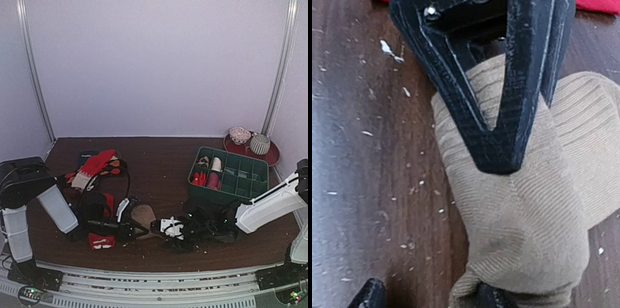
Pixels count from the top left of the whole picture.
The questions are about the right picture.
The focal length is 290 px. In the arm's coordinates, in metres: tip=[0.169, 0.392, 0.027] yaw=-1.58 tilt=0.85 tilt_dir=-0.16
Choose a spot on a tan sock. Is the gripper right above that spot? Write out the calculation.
Tan sock: pixel (552, 180)
Going straight down, the gripper lands at: (424, 288)
Gap right in the image ≈ 0.041 m
Gap up in the image ≈ 0.035 m
Image right, in the arm's axes = (cos(yaw), sin(yaw)) = (cos(-1.58), sin(-1.58)) = (-0.009, -1.000)
Image up, in the arm's axes = (-sin(yaw), cos(yaw)) = (1.000, -0.009)
Move = gap right × image right + gap up × image up = 0.041 × (-0.009, -1.000) + 0.035 × (1.000, -0.009) = (0.035, -0.041) m
New position = tip + move = (0.169, 0.392) + (0.035, -0.041) = (0.204, 0.351) m
Distance to move = √(0.035² + (-0.041)²) = 0.054 m
Lined up (within 0.02 m)? 0.054 ≥ 0.02, so no
